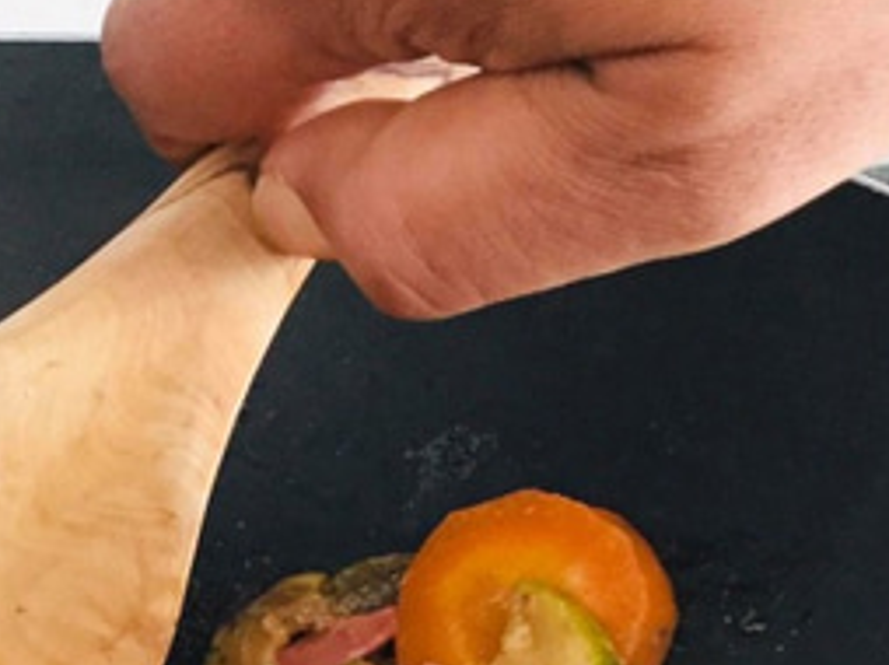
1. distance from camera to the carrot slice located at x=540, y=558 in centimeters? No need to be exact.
I'd say 47 centimetres.
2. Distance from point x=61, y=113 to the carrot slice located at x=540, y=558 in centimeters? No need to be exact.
They're about 10 centimetres apart.
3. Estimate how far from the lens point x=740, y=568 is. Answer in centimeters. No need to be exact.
47 centimetres.
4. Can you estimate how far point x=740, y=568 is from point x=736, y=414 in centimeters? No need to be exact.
That's roughly 2 centimetres.
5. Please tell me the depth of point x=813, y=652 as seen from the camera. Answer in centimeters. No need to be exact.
Roughly 47 centimetres.
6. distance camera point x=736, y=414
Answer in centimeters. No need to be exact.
That's 47 centimetres.
